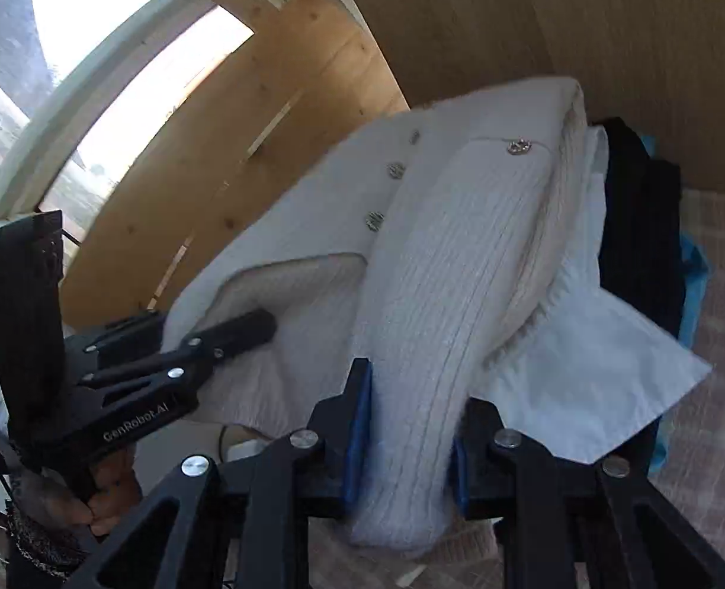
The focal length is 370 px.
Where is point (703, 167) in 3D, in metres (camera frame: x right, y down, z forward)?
(0.283, -0.103, 0.188)

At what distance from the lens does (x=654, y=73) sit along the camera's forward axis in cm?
15.5

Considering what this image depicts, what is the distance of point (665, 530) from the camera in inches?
1.58

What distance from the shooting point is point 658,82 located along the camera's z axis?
0.16 metres

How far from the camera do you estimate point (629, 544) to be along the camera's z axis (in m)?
0.04

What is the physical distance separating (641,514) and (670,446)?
0.18 meters

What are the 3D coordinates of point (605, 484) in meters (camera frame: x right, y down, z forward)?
(0.052, 0.044, 0.060)

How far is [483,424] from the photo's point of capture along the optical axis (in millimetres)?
93

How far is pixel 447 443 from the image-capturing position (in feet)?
0.30

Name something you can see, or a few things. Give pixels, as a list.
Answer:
- white garment (588, 354)

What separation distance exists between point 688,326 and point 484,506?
18.3 centimetres

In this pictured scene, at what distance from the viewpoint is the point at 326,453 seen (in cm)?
8.7

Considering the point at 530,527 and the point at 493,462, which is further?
the point at 493,462

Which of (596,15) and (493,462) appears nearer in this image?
(493,462)

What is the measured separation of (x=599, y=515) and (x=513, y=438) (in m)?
0.03

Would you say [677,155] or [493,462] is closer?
[493,462]

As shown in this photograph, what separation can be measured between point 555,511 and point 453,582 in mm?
221

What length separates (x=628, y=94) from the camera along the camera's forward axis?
185mm
